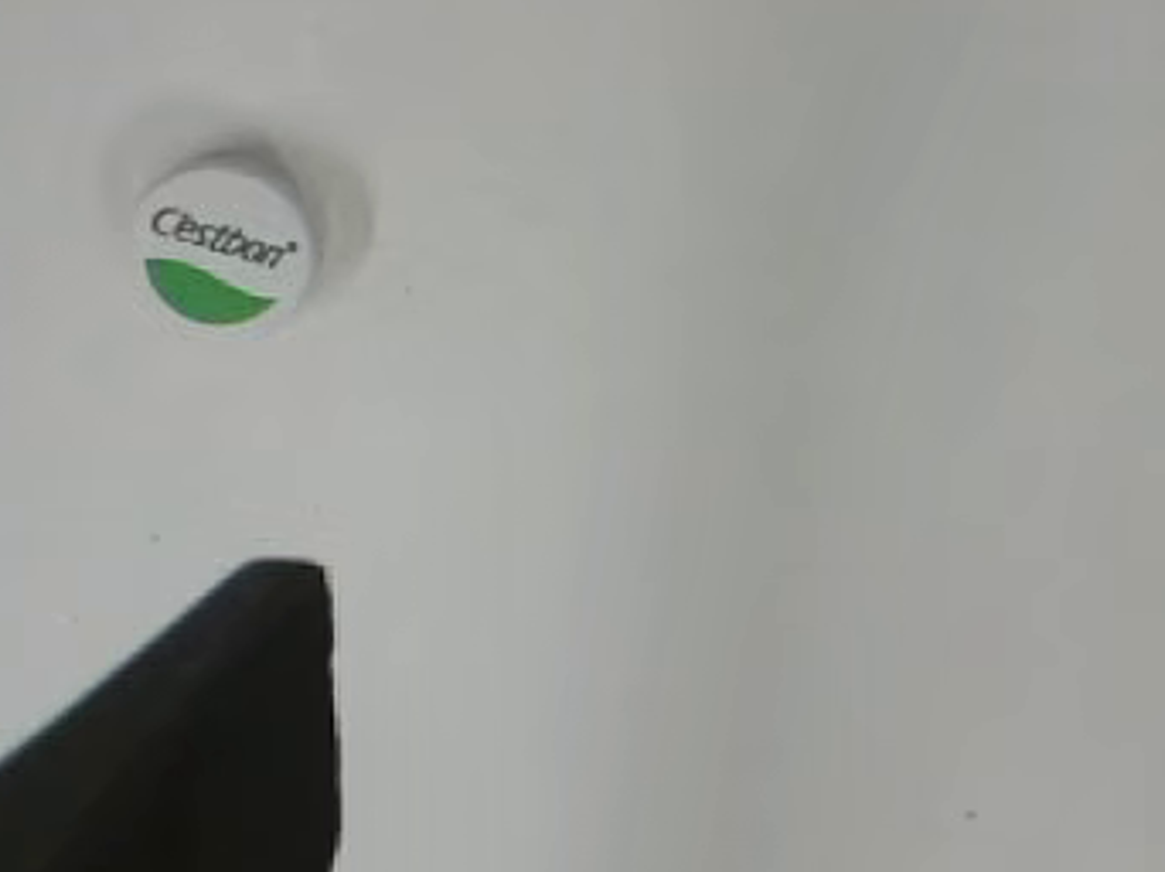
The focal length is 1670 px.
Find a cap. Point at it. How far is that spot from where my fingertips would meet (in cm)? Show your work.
Where the fingertips would meet: pixel (778, 684), depth ≈ 12.1 cm
Cap: pixel (226, 246), depth ≈ 28.9 cm
Ahead = object depth − fingertip depth = 28.9 − 12.1 = 16.8 cm
Right of the fingertips ≈ -9.7 cm
Down from the fingertips ≈ -4.0 cm
Total distance = √(ahead² + right² + down²) = √(16.8² + (-9.7)² + (-4.0)²) = 19.8 cm
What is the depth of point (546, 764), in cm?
32.9
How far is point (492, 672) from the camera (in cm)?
32.3
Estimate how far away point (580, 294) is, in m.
0.31
